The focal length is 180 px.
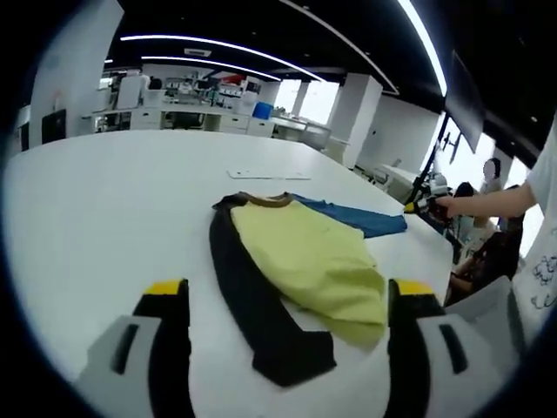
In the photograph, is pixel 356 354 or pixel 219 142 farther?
pixel 219 142

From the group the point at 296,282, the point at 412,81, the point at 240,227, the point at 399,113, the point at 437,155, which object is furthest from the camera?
the point at 399,113

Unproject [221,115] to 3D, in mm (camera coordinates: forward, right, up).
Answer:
(2017, -806, 1143)

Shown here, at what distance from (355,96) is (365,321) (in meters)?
4.966

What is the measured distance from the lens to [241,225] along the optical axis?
0.286 m

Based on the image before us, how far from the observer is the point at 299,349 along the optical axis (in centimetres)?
15.4

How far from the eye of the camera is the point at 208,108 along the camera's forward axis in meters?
2.293

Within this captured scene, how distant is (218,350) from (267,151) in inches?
31.18

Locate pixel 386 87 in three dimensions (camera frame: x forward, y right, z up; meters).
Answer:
(3.728, 2.779, 3.271)

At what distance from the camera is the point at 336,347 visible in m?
0.171

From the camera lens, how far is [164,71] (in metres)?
3.817

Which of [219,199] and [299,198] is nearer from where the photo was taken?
[219,199]

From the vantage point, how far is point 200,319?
0.527 ft

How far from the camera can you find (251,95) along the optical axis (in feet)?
7.233

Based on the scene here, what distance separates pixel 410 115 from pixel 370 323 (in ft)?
18.658

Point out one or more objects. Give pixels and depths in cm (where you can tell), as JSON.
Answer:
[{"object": "blue sleeve", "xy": [356, 218], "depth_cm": 47.9}, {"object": "black sleeve", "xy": [253, 305], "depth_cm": 18.7}, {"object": "thin flat white sheet", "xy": [262, 174], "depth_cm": 55.8}, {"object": "white table", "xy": [95, 218]}]

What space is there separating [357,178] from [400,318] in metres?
0.896

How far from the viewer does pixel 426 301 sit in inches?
2.59
